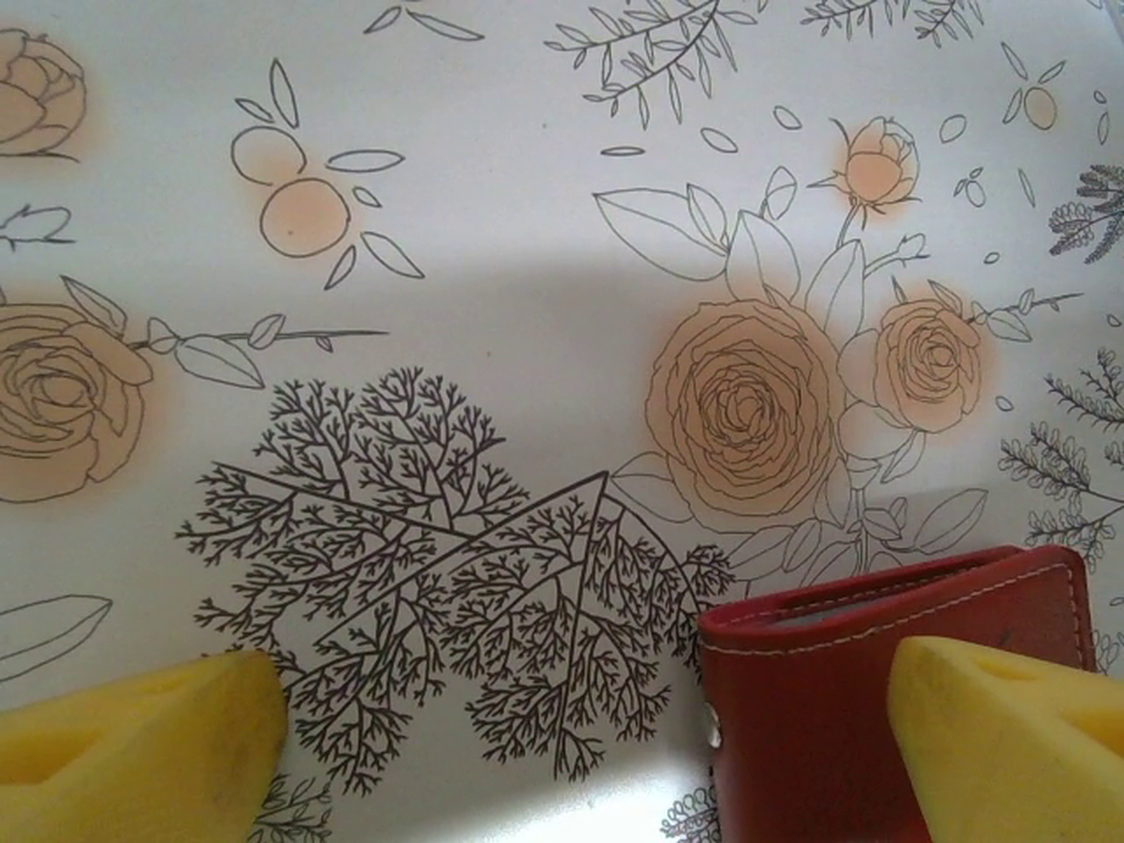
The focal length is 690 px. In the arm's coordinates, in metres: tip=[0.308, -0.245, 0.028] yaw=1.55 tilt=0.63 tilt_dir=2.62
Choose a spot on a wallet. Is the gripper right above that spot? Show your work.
Wallet: pixel (794, 662)
Spot straight below the gripper: (551, 650)
Gap right in the picture ≈ 0.029 m
Gap up in the picture ≈ 0.001 m
Picture right, in the arm's axes = (cos(yaw), sin(yaw)) = (cos(1.55), sin(1.55)) = (0.021, 1.000)
Picture up, in the arm's axes = (-sin(yaw), cos(yaw)) = (-1.000, 0.021)
Move = gap right × picture right + gap up × picture up = 0.029 × (0.021, 1.000) + 0.001 × (-1.000, 0.021) = (0.000, 0.029) m
New position = tip + move = (0.308, -0.245) + (0.000, 0.029) = (0.308, -0.216) m
Distance to move = √(0.000² + 0.029²) = 0.029 m
Lined up (within 0.02 m)? 0.029 ≥ 0.02, so no
